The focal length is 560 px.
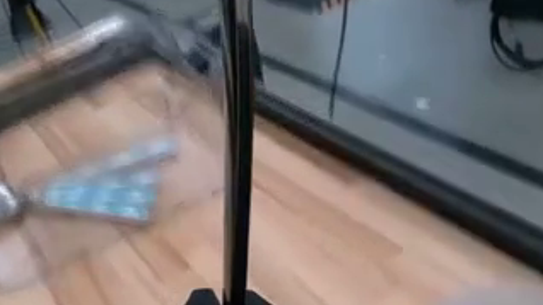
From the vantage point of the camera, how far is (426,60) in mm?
2286

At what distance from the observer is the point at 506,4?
2337mm

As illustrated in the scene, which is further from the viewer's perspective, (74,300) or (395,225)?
(395,225)

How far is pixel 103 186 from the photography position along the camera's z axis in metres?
0.469

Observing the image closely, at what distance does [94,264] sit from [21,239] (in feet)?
0.278

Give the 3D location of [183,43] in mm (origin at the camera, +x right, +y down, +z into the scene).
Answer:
(-104, -126, 650)

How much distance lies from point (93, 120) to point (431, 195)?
368mm

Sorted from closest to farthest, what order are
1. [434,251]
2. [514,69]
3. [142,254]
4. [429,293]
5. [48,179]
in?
[429,293], [434,251], [142,254], [48,179], [514,69]

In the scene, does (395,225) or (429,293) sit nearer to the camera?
(429,293)

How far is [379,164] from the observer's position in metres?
0.450

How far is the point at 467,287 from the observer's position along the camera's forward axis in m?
0.363

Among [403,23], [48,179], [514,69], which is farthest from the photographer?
[403,23]

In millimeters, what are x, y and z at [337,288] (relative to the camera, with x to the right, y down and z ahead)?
(43, 91, 371)

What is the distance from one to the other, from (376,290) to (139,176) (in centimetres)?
23.0

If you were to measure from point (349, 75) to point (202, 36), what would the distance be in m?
1.702

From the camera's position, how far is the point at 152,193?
0.462 m

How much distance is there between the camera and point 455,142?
72.63 inches

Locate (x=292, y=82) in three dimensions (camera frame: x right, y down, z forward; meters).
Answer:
(0.074, -0.272, 2.277)

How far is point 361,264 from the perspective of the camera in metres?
0.386

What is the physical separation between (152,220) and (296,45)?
2.170m

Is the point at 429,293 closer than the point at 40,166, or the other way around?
the point at 429,293

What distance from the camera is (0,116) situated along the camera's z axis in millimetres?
618

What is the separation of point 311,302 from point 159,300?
0.106m
